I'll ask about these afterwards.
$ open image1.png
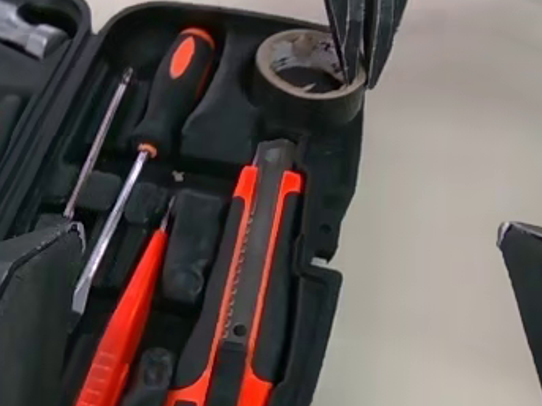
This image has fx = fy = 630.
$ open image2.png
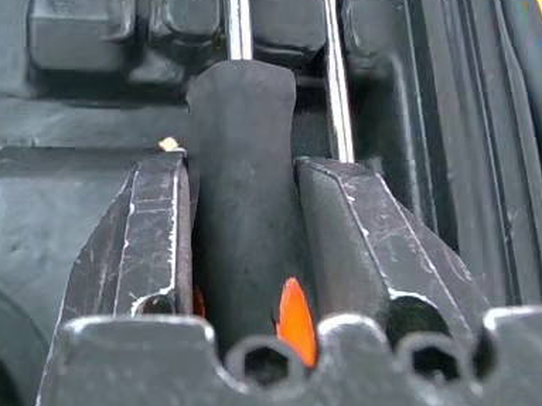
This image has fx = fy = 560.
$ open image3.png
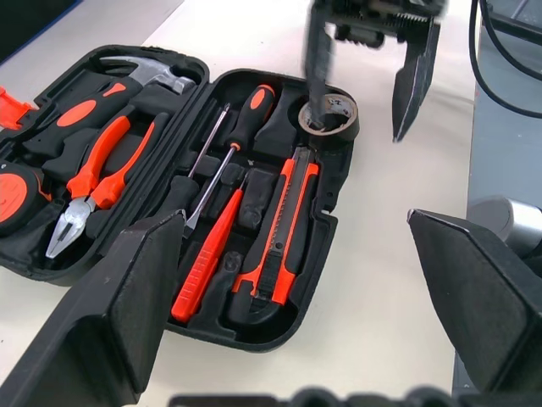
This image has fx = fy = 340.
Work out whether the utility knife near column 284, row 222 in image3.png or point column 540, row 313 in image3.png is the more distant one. the utility knife near column 284, row 222 in image3.png
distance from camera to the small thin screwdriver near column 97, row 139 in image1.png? approximately 11.4 inches
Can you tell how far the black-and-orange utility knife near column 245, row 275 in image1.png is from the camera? approximately 9.8 inches
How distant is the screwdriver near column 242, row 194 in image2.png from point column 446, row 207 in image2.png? approximately 1.9 inches
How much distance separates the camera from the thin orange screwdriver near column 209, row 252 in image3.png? approximately 8.9 inches
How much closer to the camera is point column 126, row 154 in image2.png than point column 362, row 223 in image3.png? 6.2 inches
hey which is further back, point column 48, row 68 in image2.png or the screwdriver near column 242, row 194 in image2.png point column 48, row 68 in image2.png
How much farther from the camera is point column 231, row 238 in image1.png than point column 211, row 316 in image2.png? 6.9 inches
